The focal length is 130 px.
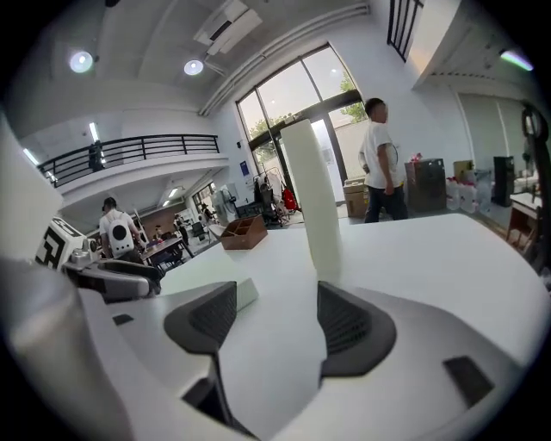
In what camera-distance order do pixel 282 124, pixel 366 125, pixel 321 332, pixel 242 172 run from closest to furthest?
pixel 321 332, pixel 366 125, pixel 282 124, pixel 242 172

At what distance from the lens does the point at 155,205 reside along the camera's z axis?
503.0cm

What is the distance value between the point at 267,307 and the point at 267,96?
481.6cm

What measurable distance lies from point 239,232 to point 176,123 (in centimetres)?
504.4

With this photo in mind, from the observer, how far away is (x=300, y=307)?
20.8 centimetres

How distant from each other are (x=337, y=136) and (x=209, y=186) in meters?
5.440

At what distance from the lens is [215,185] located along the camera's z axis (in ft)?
17.185

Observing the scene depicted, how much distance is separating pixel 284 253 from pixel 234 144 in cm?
460.9

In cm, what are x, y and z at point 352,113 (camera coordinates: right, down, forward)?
(181.2, -242.7, 226.8)

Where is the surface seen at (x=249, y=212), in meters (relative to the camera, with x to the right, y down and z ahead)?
(-0.898, -0.161, 4.435)

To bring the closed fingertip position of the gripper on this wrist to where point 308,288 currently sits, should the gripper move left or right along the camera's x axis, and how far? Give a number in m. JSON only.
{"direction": "right", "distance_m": 0.078}

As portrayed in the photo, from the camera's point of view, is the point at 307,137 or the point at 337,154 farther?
the point at 337,154

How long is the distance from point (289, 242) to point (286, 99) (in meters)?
4.165

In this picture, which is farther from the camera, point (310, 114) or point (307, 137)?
point (310, 114)

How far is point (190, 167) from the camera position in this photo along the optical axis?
3326 mm

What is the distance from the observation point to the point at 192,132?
352.3 cm

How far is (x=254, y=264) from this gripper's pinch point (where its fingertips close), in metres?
0.339

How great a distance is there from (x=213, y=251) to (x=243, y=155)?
4.026 m

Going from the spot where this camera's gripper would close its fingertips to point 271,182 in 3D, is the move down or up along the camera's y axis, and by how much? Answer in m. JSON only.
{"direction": "up", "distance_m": 0.996}

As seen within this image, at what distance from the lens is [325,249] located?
25.0cm

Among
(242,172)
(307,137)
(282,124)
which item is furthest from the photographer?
(242,172)

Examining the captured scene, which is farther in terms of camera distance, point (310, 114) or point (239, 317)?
point (310, 114)

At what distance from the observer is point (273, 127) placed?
3.350 metres

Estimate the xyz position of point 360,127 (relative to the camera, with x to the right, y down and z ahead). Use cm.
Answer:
(197.0, -208.0, 230.9)

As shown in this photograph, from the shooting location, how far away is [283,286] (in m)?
0.280

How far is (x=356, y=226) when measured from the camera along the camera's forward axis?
44.0 cm

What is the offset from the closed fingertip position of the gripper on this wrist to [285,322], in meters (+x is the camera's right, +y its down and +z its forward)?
(0.025, 0.129, 0.080)
